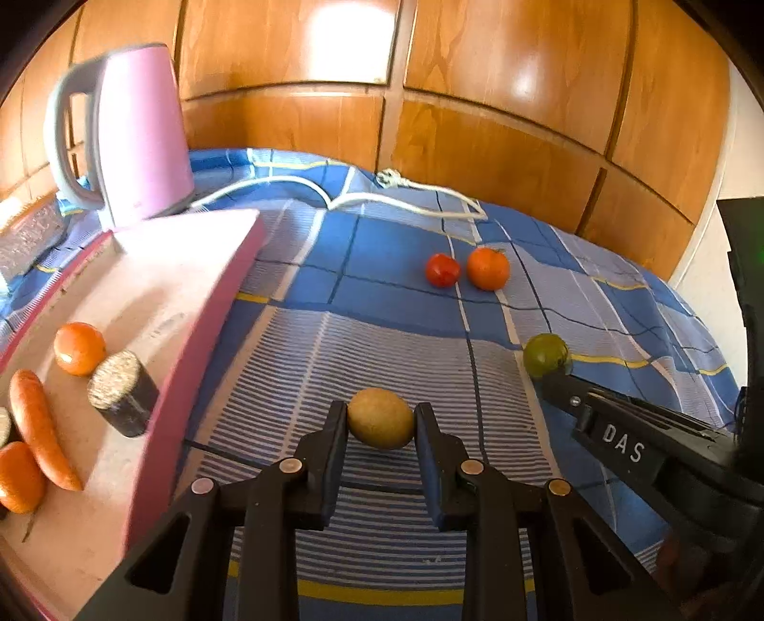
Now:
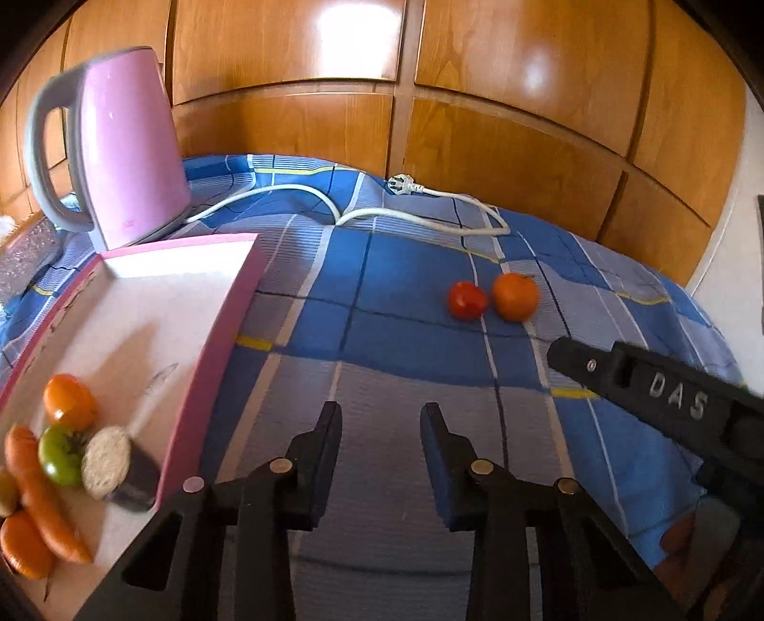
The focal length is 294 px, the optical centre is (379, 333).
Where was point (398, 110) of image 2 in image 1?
[388, 111]
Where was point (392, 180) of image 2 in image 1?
[380, 175]
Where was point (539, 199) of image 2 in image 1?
[519, 194]
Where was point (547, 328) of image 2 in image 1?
[519, 299]
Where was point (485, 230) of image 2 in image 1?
[463, 214]
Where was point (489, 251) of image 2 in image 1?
[467, 236]
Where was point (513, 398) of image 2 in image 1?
[483, 350]
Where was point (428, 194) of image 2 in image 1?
[413, 187]
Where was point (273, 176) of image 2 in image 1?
[271, 169]
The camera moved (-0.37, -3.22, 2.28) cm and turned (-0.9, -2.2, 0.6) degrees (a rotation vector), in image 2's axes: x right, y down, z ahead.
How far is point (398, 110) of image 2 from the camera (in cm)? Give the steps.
Same point in image 1: (388, 111)
Lens distortion: too large to triangulate
Estimated depth ≈ 31.8 cm
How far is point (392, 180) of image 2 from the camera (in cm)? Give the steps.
Same point in image 1: (380, 175)
Lens distortion: too large to triangulate
Estimated depth ≈ 37.9 cm
